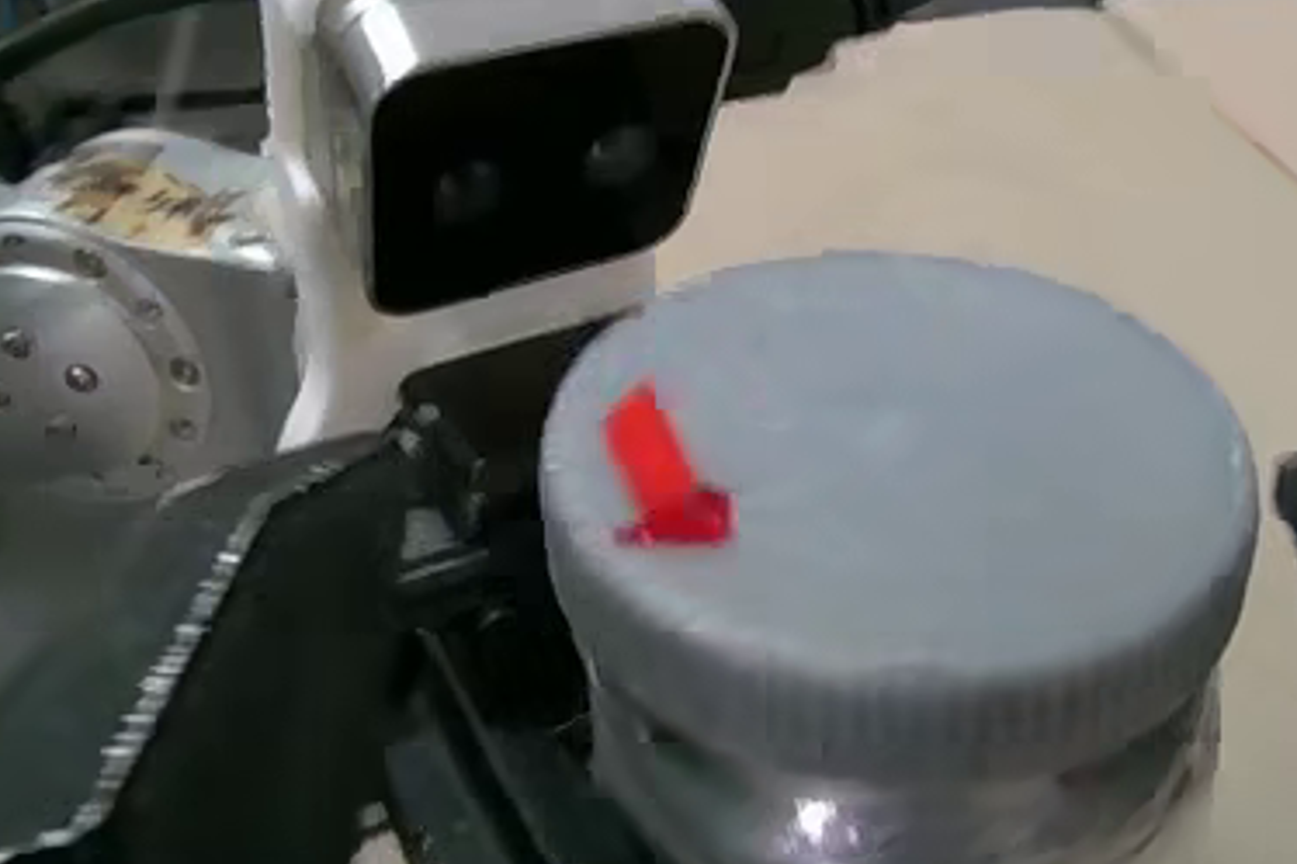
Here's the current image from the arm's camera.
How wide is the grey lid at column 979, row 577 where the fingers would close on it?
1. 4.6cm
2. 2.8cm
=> 1.
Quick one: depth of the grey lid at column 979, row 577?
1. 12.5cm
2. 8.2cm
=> 2.
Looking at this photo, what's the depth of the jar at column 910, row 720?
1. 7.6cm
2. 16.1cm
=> 1.
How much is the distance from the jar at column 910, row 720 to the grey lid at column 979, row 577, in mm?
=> 10mm
